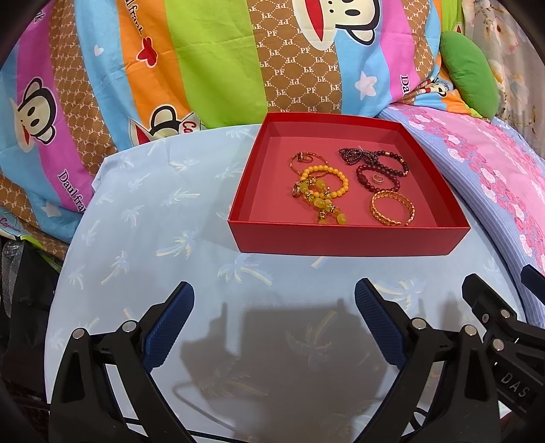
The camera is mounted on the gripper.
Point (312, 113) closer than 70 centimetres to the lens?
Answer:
Yes
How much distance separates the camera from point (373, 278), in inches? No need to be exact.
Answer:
It's about 7 inches away.
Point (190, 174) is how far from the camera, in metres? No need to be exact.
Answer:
Looks like 0.31 metres.
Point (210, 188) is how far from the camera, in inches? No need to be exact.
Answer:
About 11 inches.
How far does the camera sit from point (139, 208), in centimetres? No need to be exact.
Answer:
About 27 centimetres from the camera.
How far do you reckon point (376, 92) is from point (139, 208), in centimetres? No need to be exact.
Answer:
About 48 centimetres.
